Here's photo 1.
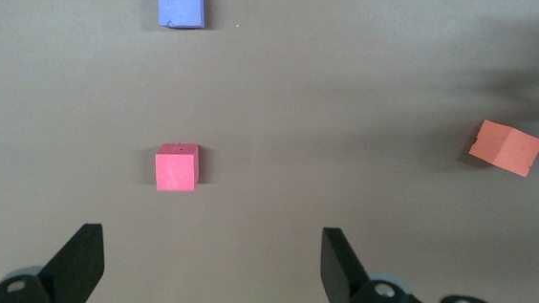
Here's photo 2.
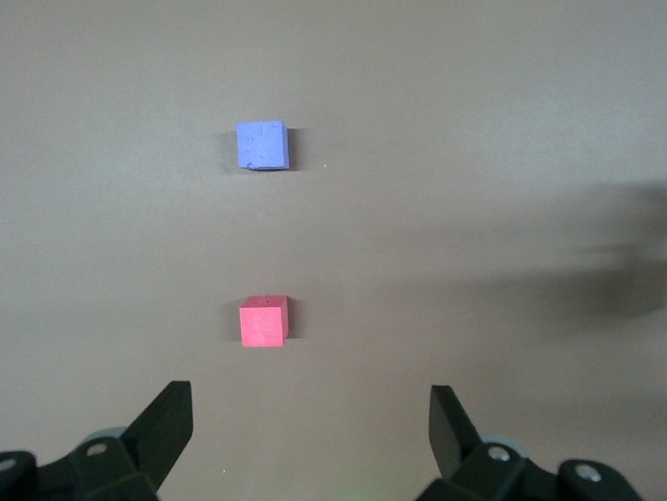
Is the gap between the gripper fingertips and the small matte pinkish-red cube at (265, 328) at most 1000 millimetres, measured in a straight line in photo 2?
yes
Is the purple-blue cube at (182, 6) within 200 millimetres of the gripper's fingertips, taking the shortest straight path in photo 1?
no
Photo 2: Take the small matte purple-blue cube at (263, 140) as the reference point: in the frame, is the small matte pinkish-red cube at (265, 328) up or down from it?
down
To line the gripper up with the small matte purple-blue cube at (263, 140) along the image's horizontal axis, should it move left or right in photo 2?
left
